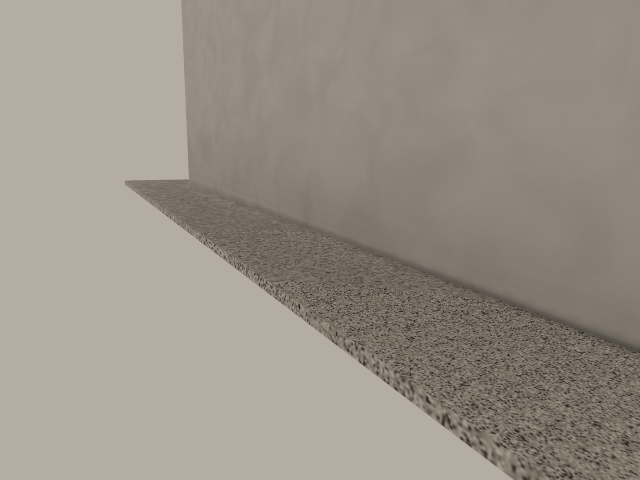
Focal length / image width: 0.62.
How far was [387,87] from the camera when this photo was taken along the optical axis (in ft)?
6.17

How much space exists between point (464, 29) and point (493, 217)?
71.0 cm

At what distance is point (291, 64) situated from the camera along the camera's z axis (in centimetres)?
261.4

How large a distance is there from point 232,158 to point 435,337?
2938 mm

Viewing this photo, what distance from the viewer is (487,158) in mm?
1475

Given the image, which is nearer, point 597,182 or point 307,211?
point 597,182

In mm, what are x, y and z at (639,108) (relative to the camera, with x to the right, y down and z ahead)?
(853, -351, 1076)

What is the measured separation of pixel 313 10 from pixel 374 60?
2.248 ft

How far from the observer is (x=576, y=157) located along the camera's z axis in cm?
121.9

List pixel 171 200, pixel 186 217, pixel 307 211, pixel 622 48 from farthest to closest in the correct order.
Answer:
pixel 171 200 > pixel 186 217 > pixel 307 211 > pixel 622 48

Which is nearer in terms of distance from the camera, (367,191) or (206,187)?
(367,191)

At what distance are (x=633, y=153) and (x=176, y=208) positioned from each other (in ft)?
9.57

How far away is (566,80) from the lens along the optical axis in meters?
1.22

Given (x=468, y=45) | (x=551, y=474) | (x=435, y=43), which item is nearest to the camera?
(x=551, y=474)

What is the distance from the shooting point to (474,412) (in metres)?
0.85

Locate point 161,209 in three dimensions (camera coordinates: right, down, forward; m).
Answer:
(-1.300, -0.250, 3.305)

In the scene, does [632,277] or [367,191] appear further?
[367,191]

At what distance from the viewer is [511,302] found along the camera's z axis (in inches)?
57.04

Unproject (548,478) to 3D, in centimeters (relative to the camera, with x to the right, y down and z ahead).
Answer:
(38.9, 40.6, 68.6)

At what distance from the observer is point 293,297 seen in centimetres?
145.0

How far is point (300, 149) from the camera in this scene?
2621 millimetres

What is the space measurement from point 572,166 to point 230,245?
5.128ft

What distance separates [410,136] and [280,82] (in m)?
1.34
